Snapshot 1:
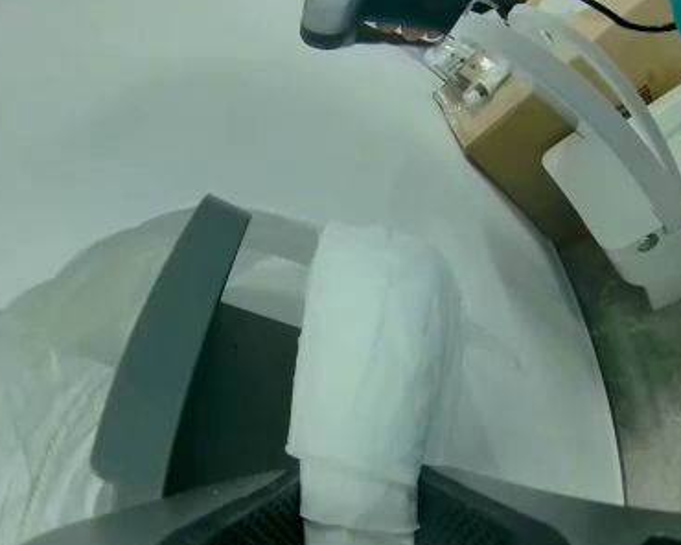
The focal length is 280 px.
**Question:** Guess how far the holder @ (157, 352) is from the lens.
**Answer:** ~0.075 m.

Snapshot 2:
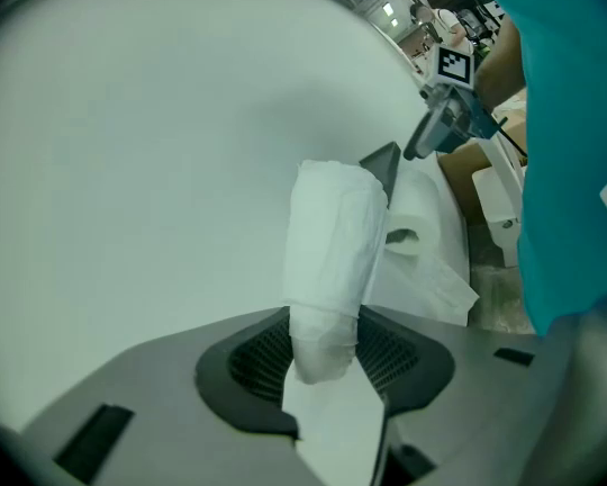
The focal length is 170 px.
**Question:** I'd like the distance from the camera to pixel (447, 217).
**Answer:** ~0.648 m.

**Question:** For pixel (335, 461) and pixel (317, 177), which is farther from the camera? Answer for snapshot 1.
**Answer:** Pixel (317, 177).

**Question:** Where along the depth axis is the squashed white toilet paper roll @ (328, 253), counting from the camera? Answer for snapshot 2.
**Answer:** ~0.103 m.

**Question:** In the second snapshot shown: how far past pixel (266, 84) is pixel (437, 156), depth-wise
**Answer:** ~0.494 m.

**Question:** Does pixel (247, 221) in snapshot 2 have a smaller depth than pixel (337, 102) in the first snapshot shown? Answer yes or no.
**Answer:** Yes.

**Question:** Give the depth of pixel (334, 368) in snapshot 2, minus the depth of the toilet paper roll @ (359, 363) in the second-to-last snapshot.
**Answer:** 0.028 m.

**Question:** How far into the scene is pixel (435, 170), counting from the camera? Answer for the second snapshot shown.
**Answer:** ~0.678 m.

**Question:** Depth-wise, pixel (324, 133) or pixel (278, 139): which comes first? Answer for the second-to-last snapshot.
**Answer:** Pixel (278, 139).

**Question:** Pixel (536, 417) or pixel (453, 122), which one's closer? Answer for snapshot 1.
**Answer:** Pixel (536, 417).

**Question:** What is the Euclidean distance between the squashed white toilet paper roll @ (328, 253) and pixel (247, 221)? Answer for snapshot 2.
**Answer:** ~0.127 m.

